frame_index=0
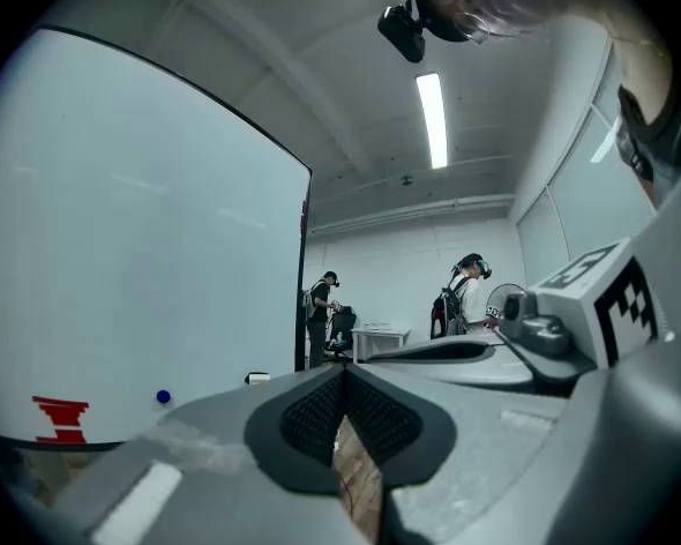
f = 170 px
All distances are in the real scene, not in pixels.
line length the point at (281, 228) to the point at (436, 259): 2.8 metres
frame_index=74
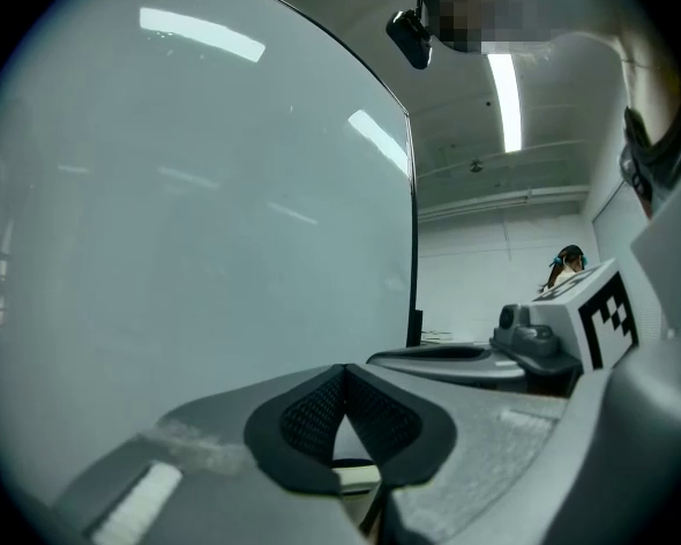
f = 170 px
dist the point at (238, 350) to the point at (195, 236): 0.1 metres
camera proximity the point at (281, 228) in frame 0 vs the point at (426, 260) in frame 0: the point at (281, 228) in frame 0
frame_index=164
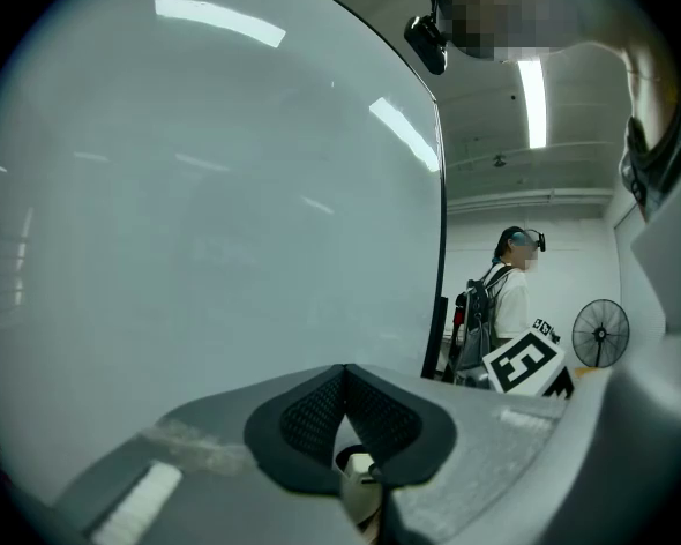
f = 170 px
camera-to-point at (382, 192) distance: 0.2 metres
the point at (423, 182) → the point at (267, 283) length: 0.3 metres
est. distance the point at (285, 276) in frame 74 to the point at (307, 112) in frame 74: 0.2 metres
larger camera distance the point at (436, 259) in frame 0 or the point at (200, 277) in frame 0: the point at (436, 259) in frame 0
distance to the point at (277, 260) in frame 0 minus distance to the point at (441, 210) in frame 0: -2.1 metres
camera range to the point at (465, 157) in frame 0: 2.1 metres
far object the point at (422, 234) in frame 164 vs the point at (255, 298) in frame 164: the point at (422, 234) in frame 164
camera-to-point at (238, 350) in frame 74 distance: 0.1 metres
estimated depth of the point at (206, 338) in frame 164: 0.1 metres
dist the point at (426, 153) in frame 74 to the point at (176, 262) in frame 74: 2.9 metres
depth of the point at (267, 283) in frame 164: 0.1 metres
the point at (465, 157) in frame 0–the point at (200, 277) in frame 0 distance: 3.4 metres
